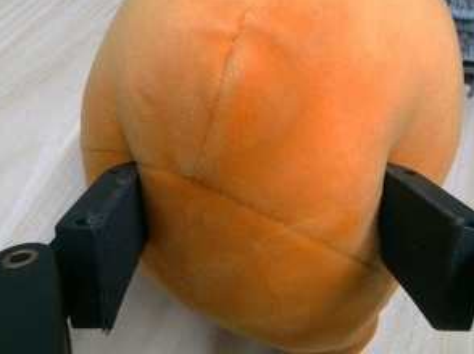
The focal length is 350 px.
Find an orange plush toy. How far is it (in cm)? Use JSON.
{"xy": [276, 79], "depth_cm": 7.1}
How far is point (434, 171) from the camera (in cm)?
9.5
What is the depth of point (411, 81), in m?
0.078
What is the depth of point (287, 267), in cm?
7.9
